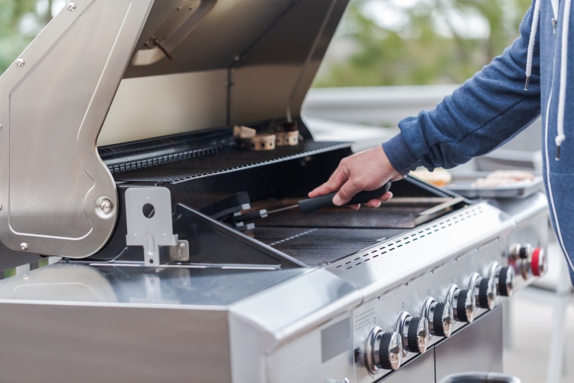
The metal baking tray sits 2.79m from the camera.
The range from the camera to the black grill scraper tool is 2.32m.
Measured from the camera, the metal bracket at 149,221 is 2.06m away.
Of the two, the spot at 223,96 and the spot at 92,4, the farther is the spot at 223,96.
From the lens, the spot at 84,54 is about 2.08m away.
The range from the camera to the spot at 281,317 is 1.85m.
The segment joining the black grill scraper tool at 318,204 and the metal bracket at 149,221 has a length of 0.41m.
